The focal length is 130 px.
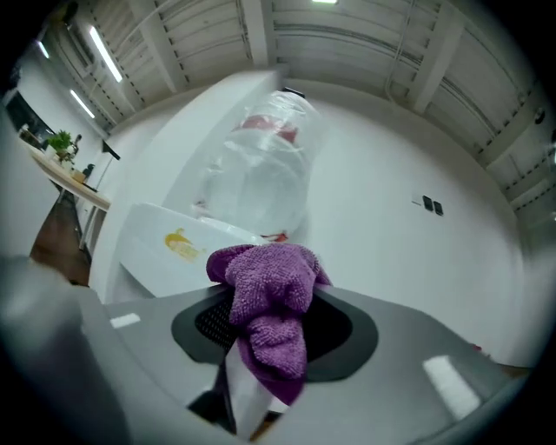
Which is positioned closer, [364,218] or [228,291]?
[228,291]

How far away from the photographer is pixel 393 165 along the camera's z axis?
0.633m

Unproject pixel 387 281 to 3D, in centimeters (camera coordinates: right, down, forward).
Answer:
(45.6, 25.2, 41.7)

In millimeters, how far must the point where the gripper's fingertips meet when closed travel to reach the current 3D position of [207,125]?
756

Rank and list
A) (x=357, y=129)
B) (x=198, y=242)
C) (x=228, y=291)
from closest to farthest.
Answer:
1. (x=228, y=291)
2. (x=198, y=242)
3. (x=357, y=129)

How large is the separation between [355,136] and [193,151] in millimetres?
983

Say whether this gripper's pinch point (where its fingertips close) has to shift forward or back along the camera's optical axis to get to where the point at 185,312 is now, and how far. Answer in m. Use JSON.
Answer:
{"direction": "back", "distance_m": 0.057}

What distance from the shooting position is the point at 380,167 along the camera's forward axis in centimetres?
62.8

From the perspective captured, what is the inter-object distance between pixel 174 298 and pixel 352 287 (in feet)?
1.798

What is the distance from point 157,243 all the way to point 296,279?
14.1 cm

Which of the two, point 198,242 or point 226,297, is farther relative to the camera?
point 198,242

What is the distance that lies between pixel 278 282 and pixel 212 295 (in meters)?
0.044

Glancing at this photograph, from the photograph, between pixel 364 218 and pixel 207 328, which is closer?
pixel 207 328

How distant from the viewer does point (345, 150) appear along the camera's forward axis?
678 millimetres

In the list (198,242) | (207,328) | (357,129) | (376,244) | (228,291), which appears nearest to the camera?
(207,328)

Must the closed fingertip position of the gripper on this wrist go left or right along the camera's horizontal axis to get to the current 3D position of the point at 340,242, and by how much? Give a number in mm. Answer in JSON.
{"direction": "right", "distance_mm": 262}

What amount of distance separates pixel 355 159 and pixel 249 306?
854 millimetres

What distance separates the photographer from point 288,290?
0.064 m

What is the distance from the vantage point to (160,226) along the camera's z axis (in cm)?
11.4

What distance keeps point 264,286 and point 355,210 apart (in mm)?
602

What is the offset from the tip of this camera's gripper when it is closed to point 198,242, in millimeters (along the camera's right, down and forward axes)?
(-64, -32, 2)

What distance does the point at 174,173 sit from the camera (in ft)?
1.423

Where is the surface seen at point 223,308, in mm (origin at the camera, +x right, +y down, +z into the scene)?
(-32, 54, 68)

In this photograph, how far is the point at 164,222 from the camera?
4.55 inches

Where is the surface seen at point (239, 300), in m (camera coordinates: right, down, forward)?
(-0.020, 0.043, 0.063)

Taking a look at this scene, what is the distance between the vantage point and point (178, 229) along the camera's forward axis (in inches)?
4.45

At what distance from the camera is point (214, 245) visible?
10.8cm
